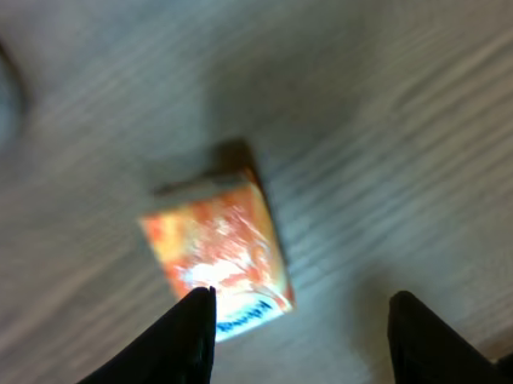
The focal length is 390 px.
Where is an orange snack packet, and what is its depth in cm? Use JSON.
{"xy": [210, 235], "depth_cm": 17.3}
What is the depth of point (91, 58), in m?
0.164
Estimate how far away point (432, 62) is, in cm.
18.8
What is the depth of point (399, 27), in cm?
18.0
